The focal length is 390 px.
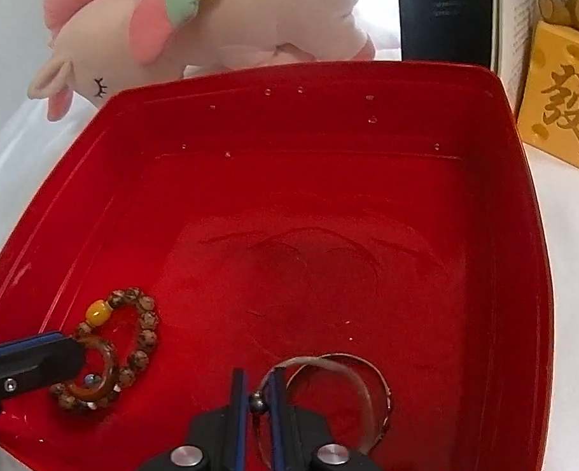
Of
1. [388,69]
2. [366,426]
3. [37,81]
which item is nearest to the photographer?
[366,426]

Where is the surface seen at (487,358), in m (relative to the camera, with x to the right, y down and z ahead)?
(0.089, 0.052, 0.152)

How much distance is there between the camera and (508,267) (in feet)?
0.480

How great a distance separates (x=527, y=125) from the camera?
22.7cm

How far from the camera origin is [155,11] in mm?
241

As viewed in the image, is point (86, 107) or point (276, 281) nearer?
point (276, 281)

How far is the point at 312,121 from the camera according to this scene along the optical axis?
0.238m

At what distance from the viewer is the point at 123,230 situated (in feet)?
0.840

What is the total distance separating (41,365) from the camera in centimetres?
12.4

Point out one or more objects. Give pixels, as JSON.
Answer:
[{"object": "thin metal bangle", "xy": [350, 372]}]

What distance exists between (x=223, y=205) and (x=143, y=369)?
114mm

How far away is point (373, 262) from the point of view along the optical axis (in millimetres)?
199

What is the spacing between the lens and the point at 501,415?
119mm

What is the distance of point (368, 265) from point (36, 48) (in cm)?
141.7

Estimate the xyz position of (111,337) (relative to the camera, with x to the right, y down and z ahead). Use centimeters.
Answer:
(-10.2, 5.7, 20.3)

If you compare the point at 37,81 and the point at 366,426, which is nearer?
the point at 366,426

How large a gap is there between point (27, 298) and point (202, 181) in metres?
0.142

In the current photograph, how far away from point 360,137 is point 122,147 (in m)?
0.168
